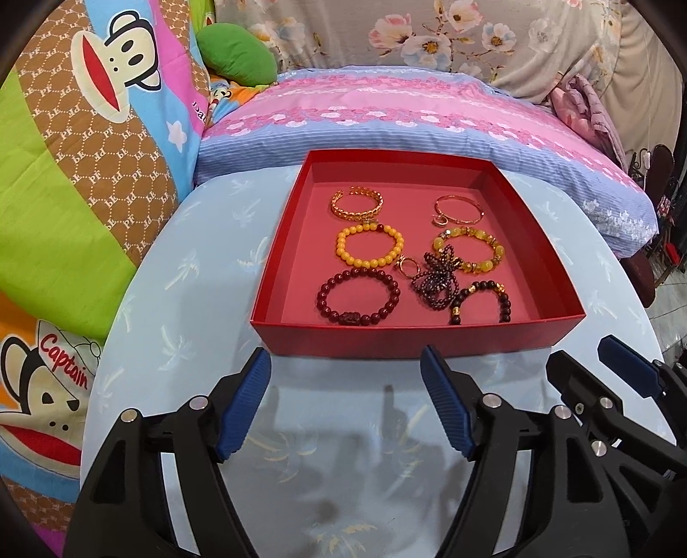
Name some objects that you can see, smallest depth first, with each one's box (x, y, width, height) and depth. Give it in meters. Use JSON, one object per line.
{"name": "red box", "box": [251, 150, 334, 209], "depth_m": 0.185}
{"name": "dark red bead bracelet", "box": [316, 267, 85, 59], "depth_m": 0.196}
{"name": "black bead bracelet", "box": [450, 281, 61, 44], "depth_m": 0.198}
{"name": "yellow bead bracelet", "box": [336, 222, 68, 47], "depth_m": 0.243}
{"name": "gold bracelet", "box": [432, 227, 73, 47], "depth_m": 0.244}
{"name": "thin rose gold bangle", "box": [432, 195, 53, 32], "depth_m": 0.278}
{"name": "gold bracelet", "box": [330, 186, 53, 36], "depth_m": 0.278}

